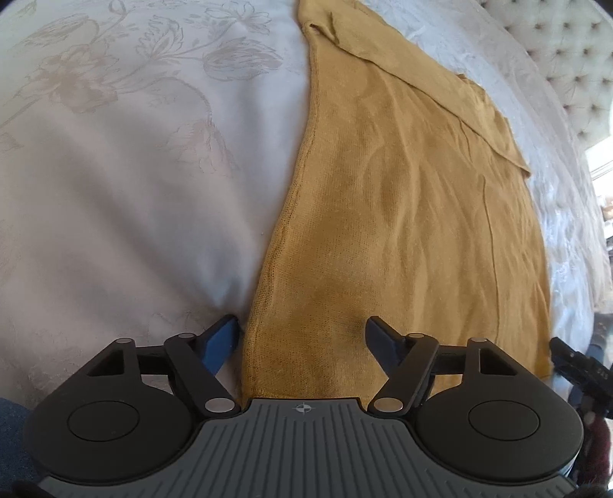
Compare the depth of the surface at 374,320 and the surface at 513,299; which is closer to the camera? Reply in plain English. -> The surface at 374,320 is closest.
what depth is the surface at 425,190 at
Reply in plain English. -> Roughly 19.9 centimetres from the viewpoint.
What distance separates the surface at 432,276 from the camera? Reply in plain English. -> Estimated at 18.1 centimetres.
What distance is the surface at 372,59 from the camera at? Reply in plain English. -> Depth: 23.3 centimetres.
